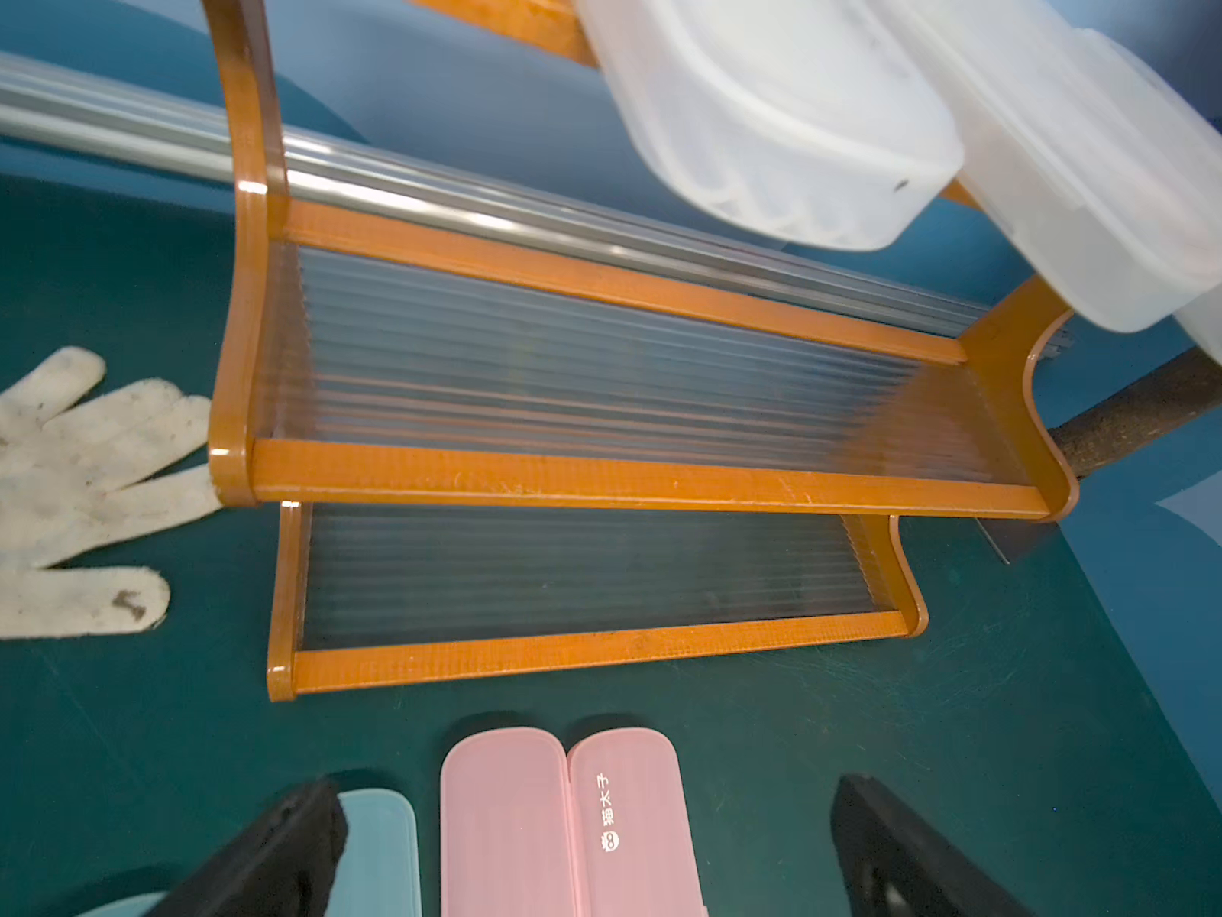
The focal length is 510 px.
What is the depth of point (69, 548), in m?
0.275
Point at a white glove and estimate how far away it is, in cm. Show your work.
Pixel: (14, 493)
Edge pixels: (33, 370), (45, 637)
Size in the image = √((45 − 33)² + (637 − 370)²) = 267 px
Real size ≈ 15.3 cm
Distance from the camera = focal length × real size ÷ size in the image = 510 × 15.3 ÷ 267 = 29.2 cm
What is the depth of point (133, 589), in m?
0.276
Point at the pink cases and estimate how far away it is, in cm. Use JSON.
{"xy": [566, 824], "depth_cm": 29.2}
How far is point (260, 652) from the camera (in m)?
0.289
